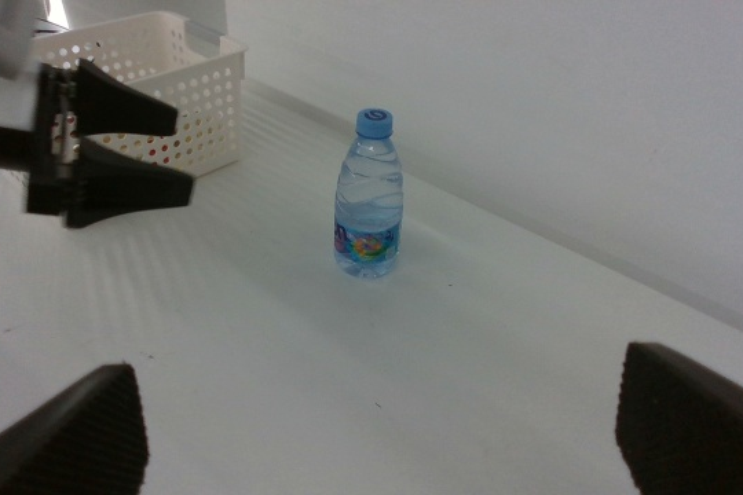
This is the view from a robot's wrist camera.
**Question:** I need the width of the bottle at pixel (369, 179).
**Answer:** About 0.062 m.

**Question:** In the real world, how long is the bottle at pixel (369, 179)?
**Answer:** About 0.165 m, I think.

